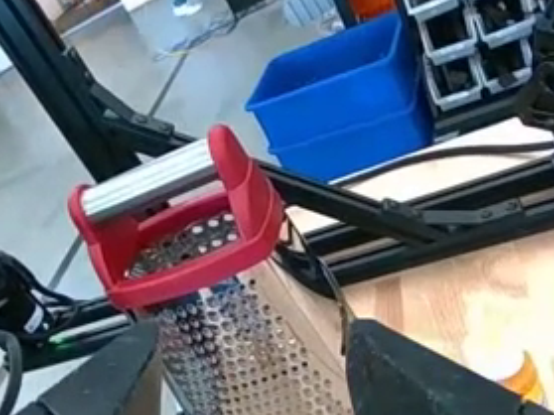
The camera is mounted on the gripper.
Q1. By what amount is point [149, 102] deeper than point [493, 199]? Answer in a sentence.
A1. The additional distance from the camera to point [149, 102], beyond point [493, 199], is 333.2 centimeters.

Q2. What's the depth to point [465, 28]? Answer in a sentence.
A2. From the lens, point [465, 28] is about 205.9 centimeters away.

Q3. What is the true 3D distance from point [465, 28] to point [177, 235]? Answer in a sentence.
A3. Between point [465, 28] and point [177, 235], the distance is 183.2 centimeters.

